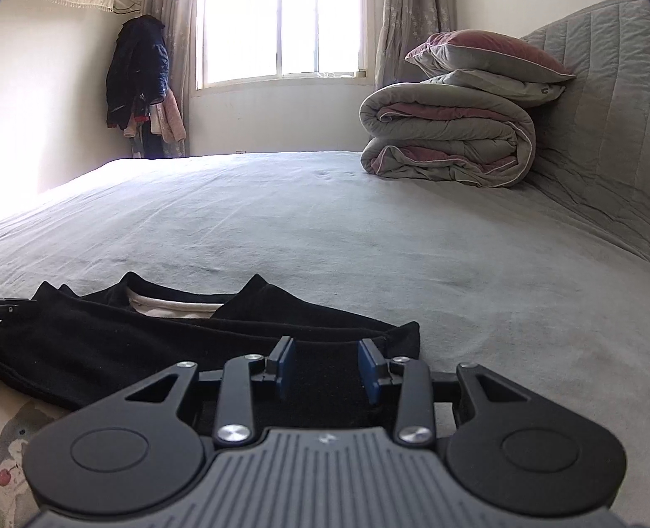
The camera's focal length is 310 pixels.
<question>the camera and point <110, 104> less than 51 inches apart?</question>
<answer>nope</answer>
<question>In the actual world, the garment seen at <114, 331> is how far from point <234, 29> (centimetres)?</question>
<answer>273.1 centimetres</answer>
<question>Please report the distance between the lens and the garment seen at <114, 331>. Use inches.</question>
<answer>8.5 inches</answer>
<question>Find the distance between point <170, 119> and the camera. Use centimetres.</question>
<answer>206.4 centimetres</answer>
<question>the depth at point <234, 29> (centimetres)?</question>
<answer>195.7 centimetres</answer>
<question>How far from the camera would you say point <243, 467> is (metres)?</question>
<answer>0.045 metres</answer>
